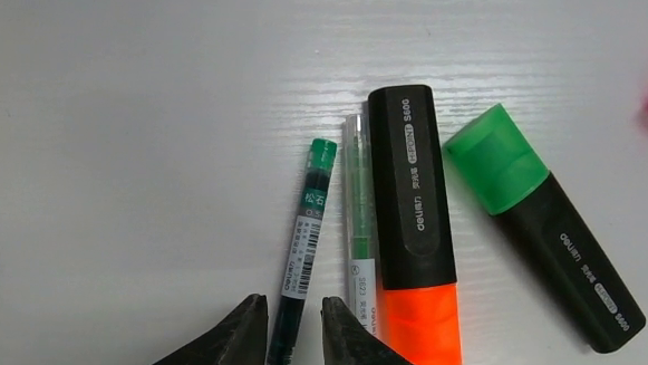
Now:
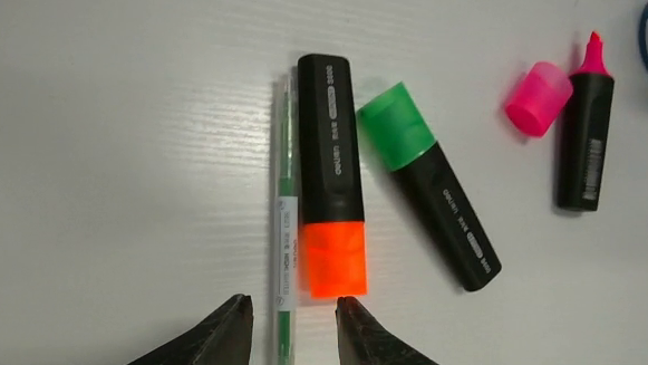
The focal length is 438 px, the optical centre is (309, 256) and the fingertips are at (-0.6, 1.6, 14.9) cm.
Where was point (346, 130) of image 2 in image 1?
[429, 175]
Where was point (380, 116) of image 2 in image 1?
[474, 151]
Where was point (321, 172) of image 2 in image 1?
[401, 229]
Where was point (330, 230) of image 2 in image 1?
[414, 297]
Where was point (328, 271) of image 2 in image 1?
[414, 344]
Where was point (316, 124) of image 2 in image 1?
[392, 172]
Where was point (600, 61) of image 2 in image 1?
out of view
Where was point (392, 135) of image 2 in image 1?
[490, 172]
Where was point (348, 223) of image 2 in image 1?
[436, 288]
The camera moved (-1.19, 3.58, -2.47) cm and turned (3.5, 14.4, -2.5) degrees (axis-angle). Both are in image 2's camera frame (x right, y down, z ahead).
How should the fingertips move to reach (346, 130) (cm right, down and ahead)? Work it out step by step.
Match in image 1: (429, 175)
Lens distortion: small
Without the rotation = (429, 175) rotated by (-3.5, -14.4, 2.5) degrees = (318, 208)
Parallax in y = 208 - 130 = 78 px
Pixels from centre = 208 - 256 = -48 px
Depth = (focal length * move down - pixels from centre * move ahead) / parallax = (438 * 3.58 - (-48) * (-2.47)) / 78 = (1568.04 - 118.56) / 78 = 1449.48 / 78 = 18.6 cm
Right of the camera = (x - centre x) * depth / focal length = (346 - 309) * 18.6 / 438 = 1.6 cm
Down from the camera = (y - centre y) * depth / focal length = (130 - 256) * 18.6 / 438 = -5.4 cm
Offset = (right, down, depth) - fingertips = (1.6, -5.4, 18.6) - (-0.6, 1.6, 14.9) = (2.2, -7.0, 3.7) cm
Would closing now pinch that exact spot? no
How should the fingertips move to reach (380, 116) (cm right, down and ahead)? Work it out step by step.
Match in image 1: (474, 151)
Lens distortion: small
Without the rotation = (474, 151) rotated by (-3.5, -14.4, 2.5) degrees = (359, 189)
Parallax in y = 189 - 116 = 73 px
Pixels from centre = 189 - 256 = -67 px
Depth = (focal length * move down - pixels from centre * move ahead) / parallax = (438 * 3.58 - (-67) * (-2.47)) / 73 = (1568.04 - 165.49) / 73 = 1402.55 / 73 = 19.2 cm
Right of the camera = (x - centre x) * depth / focal length = (380 - 309) * 19.2 / 438 = 3.1 cm
Down from the camera = (y - centre y) * depth / focal length = (116 - 256) * 19.2 / 438 = -6.1 cm
Offset = (right, down, depth) - fingertips = (3.1, -6.1, 19.2) - (-0.6, 1.6, 14.9) = (3.7, -7.7, 4.3) cm
Would closing now pinch that exact spot? no
